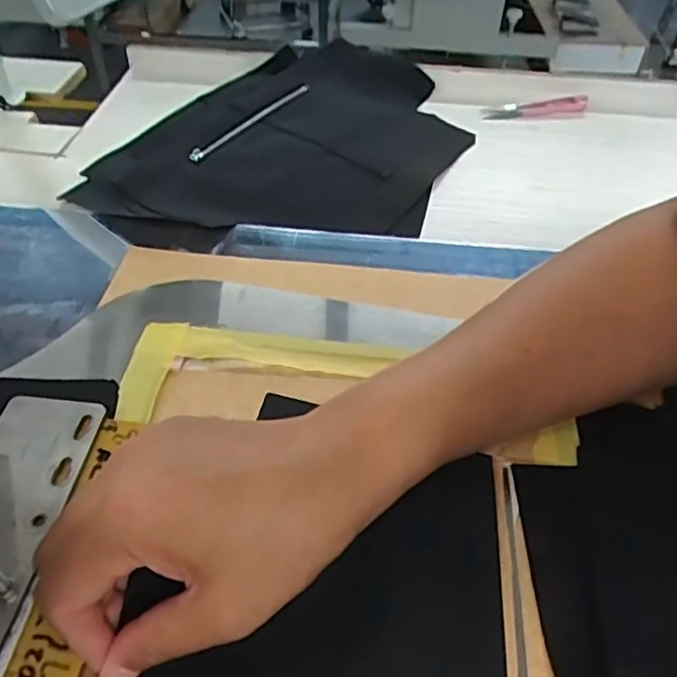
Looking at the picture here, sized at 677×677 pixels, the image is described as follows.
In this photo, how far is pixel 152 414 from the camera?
329 mm

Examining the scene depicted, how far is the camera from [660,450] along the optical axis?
0.316m

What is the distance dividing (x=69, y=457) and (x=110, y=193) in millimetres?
247

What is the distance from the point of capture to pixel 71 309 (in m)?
0.383

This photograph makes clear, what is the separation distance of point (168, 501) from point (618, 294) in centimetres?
21.3

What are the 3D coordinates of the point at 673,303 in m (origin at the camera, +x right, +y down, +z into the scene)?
(0.155, -0.016, 0.289)

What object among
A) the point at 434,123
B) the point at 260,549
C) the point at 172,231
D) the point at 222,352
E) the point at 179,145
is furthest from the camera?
the point at 434,123

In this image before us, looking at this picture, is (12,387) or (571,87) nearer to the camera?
(12,387)

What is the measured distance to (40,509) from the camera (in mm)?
277

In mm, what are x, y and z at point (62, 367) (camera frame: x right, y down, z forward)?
(-328, 34, 741)

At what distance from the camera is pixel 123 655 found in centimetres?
22.8

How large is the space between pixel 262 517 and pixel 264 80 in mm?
491

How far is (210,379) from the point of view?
0.346 m

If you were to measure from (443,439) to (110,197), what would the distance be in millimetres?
341

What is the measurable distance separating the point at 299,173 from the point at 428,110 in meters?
0.175

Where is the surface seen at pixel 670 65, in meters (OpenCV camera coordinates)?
(1.300, -1.067, 2.440)

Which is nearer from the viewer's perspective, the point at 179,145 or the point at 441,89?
the point at 179,145

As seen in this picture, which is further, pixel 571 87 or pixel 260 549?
pixel 571 87

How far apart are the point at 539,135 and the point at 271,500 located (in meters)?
0.478

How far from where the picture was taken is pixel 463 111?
0.593m

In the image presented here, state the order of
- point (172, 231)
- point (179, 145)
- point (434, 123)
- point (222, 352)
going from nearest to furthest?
point (222, 352), point (172, 231), point (179, 145), point (434, 123)

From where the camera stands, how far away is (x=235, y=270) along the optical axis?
0.403 m

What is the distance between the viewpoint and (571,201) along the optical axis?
503 mm
